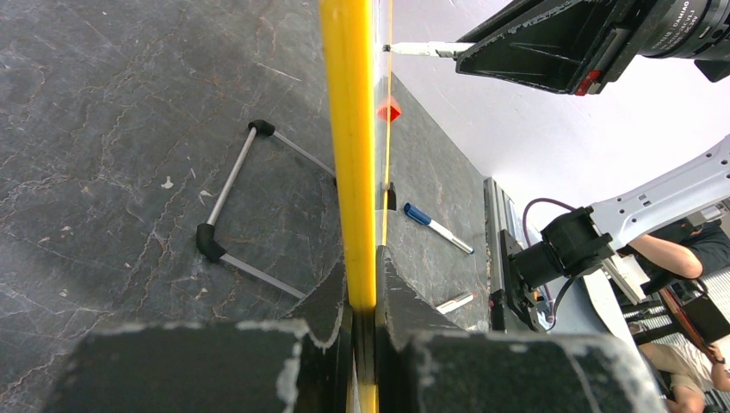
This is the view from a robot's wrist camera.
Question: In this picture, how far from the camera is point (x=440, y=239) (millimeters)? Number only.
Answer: 490

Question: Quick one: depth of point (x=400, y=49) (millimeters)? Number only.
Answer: 257

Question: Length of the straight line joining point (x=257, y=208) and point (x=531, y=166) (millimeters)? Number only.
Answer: 714

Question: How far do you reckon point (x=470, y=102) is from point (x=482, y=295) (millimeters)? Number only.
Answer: 450

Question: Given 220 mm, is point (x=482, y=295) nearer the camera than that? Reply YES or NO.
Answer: NO

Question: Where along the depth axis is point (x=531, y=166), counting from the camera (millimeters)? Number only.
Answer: 835

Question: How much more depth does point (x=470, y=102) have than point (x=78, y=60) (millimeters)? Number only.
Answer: 542

